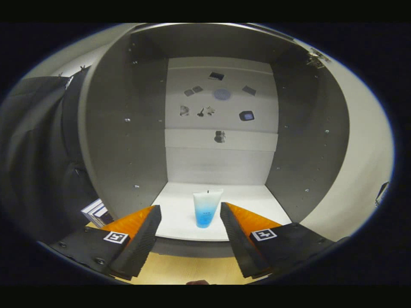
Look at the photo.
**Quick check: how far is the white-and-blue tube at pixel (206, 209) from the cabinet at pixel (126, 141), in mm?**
202 millimeters

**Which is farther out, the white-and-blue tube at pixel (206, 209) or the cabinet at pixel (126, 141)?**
The white-and-blue tube

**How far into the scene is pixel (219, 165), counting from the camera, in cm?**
45.8 centimeters

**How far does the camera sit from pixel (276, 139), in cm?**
42.5 centimeters

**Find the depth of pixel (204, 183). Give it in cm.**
47.9 centimeters

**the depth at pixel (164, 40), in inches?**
10.2 inches

